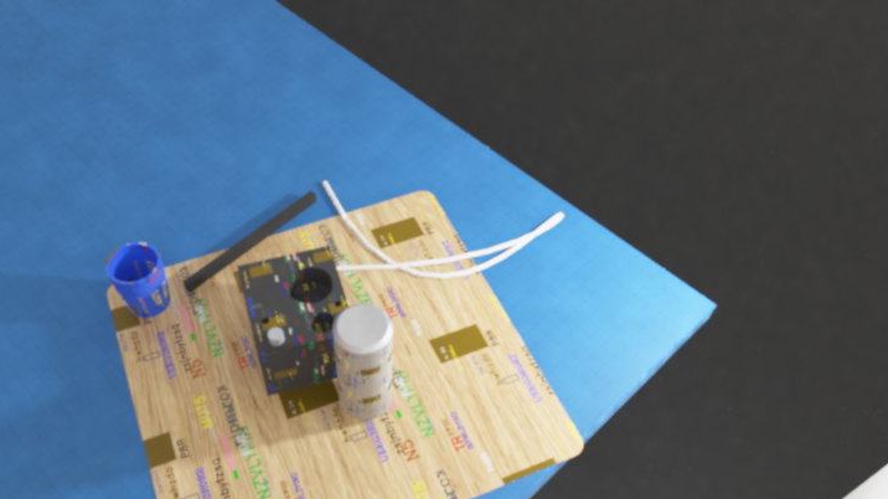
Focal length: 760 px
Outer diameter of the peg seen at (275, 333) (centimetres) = 1.5
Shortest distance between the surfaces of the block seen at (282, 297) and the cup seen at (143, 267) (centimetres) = 8.3
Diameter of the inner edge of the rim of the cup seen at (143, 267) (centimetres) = 5.0
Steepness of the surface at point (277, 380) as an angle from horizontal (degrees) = 90
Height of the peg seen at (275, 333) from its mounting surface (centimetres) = 1.0
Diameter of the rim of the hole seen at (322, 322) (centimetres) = 2.4
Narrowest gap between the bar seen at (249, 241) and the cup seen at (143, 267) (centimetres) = 1.6
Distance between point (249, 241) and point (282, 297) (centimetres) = 15.2
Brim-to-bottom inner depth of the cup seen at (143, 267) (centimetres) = 6.3
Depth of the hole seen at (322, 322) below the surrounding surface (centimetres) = 1.7
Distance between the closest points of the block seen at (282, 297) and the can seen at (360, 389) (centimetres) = 0.5
